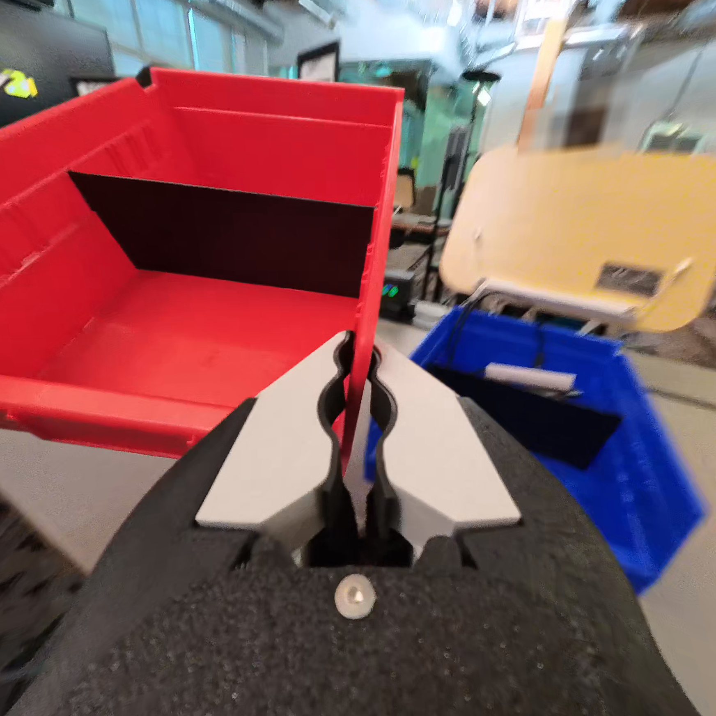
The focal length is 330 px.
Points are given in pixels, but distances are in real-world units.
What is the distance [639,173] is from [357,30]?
19.951 feet

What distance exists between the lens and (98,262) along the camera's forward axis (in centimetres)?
23.4

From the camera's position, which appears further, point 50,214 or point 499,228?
point 499,228

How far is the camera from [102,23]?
4.04 meters

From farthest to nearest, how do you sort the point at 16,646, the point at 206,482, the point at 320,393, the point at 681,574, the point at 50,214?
1. the point at 16,646
2. the point at 681,574
3. the point at 50,214
4. the point at 320,393
5. the point at 206,482

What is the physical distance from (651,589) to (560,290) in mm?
368

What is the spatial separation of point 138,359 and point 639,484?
0.37 m

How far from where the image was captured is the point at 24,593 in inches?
19.55

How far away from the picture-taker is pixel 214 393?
0.665ft

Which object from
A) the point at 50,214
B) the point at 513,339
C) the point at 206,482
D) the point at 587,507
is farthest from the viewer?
the point at 513,339

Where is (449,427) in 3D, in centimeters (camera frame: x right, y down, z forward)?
(2.3, 1.8, 8.4)

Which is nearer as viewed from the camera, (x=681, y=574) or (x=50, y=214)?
(x=50, y=214)

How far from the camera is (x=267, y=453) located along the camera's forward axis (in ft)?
0.25

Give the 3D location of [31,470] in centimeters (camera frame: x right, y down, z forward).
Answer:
(-29.7, 10.3, 30.0)

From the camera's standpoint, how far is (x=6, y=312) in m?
0.18

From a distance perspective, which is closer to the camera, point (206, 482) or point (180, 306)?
point (206, 482)

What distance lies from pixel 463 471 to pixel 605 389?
41.0 centimetres

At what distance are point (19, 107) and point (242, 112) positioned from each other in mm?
3760

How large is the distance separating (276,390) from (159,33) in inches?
263.72

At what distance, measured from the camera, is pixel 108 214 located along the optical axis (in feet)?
0.75

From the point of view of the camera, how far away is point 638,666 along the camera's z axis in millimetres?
44

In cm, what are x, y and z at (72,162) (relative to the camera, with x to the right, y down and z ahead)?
(-18.1, -12.3, 21.5)

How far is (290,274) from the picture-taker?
0.823 feet
